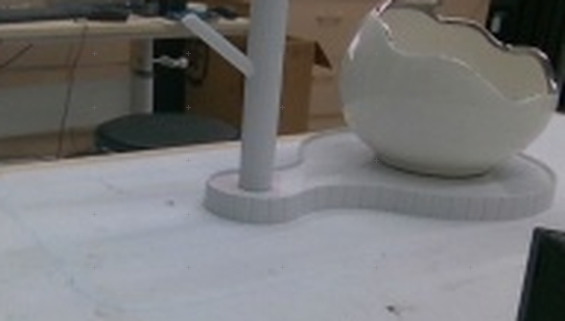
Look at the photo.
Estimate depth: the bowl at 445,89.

39.5 cm

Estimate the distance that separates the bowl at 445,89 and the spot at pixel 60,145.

173.3 cm

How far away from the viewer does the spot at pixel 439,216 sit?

39.8 cm

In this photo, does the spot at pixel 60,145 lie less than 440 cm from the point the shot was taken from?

yes

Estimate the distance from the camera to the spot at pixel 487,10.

363.2 cm

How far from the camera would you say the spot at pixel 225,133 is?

132.7 cm

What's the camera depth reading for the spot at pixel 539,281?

9.9 cm

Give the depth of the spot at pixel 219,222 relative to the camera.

35.6 cm

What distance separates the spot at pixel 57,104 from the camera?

189.5 cm

